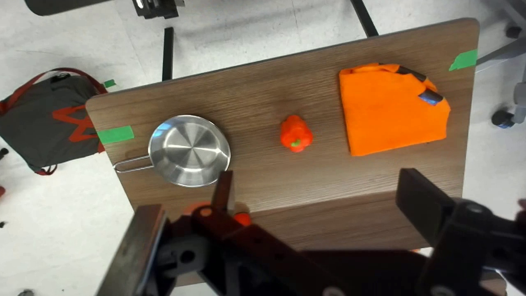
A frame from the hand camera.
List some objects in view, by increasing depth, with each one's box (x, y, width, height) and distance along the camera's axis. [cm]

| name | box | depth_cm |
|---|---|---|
| orange-red object | [281, 115, 32, 38] | 46.5 |
| orange cloth | [339, 63, 111, 93] | 49.6 |
| stainless steel pan | [113, 115, 118, 72] | 52.8 |
| gray bag | [0, 68, 107, 107] | 110.1 |

